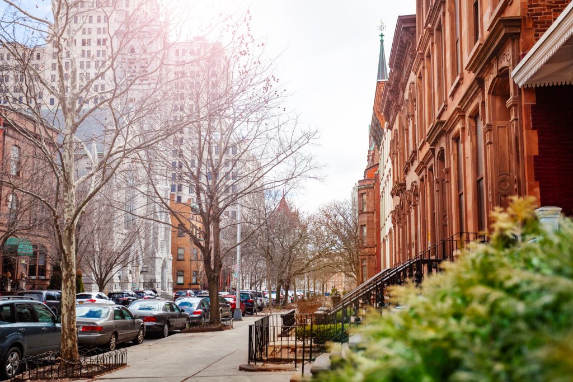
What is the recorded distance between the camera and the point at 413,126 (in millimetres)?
27062

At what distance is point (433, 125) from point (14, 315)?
1347 centimetres

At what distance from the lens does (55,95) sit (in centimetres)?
1452

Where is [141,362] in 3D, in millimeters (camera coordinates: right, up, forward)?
(-3784, -4479, 15578)

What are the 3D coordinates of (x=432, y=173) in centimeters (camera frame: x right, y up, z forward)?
(532, 65, 2175)

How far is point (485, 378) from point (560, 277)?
0.65 m

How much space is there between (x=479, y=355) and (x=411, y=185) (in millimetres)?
25257

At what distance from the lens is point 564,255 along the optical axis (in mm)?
2656

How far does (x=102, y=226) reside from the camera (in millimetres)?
41438

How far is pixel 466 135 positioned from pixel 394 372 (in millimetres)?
14477

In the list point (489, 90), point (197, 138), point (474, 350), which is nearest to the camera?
point (474, 350)

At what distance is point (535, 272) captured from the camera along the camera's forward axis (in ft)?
9.42

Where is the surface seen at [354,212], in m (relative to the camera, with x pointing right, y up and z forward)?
(7.41, -2.32, 64.94)

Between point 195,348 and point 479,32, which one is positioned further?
point 195,348

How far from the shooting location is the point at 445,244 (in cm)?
1906

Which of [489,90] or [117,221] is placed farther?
[117,221]

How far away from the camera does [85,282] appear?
193 ft

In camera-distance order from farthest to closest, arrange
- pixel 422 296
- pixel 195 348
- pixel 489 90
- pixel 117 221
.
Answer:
pixel 117 221
pixel 195 348
pixel 489 90
pixel 422 296

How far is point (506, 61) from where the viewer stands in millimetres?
11969

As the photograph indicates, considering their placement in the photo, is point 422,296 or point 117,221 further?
point 117,221

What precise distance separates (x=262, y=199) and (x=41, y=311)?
1224 inches

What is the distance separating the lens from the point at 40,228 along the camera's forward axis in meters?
32.1

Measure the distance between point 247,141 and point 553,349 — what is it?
915 inches
